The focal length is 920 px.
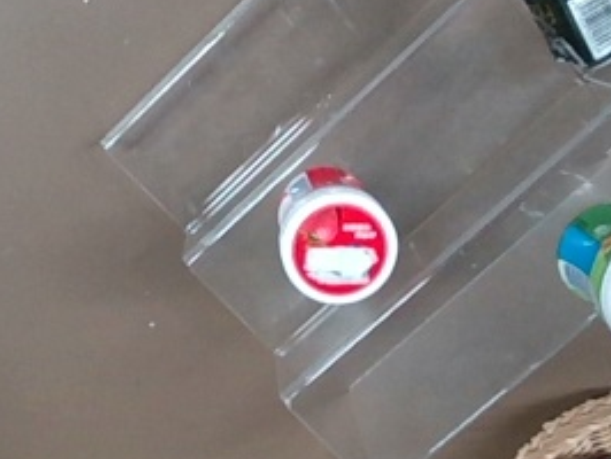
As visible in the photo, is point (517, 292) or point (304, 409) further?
point (304, 409)

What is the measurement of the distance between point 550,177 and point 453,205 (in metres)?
0.063

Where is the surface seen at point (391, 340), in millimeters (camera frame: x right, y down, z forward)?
(56, 73, 593)

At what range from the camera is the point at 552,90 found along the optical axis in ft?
1.910

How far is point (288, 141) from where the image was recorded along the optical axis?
0.572 m

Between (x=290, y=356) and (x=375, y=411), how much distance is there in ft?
0.309

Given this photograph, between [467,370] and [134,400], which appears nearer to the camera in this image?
[467,370]

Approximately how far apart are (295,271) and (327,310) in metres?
0.142

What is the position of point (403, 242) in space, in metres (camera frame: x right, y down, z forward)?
(0.063, 0.008, 0.590)

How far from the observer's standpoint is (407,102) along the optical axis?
576 millimetres

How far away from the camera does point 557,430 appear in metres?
0.608

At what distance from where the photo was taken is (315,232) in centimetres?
39.3

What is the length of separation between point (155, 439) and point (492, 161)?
294mm

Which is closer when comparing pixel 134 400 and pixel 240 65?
pixel 240 65

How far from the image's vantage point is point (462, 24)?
565 mm

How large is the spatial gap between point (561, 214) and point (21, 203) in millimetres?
331

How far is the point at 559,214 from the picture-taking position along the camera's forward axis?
20.71 inches

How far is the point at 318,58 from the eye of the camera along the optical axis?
1.860 feet

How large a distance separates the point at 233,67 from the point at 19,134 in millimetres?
140

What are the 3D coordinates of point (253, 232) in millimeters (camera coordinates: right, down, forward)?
(-32, 2, 561)

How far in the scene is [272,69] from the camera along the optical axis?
565mm
